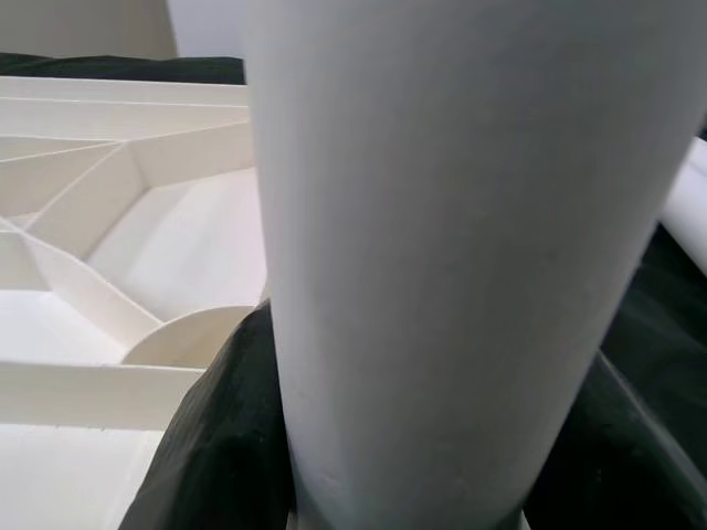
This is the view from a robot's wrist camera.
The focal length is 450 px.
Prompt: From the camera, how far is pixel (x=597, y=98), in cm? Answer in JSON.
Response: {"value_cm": 4.2}

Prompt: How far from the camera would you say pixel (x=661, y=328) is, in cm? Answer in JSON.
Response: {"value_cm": 17.9}

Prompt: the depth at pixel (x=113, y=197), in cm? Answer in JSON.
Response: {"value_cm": 26.3}

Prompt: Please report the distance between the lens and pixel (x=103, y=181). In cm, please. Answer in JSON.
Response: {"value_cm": 25.9}

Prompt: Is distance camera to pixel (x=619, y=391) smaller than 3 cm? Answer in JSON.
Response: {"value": false}

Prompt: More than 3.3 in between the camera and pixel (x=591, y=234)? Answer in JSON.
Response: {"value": false}

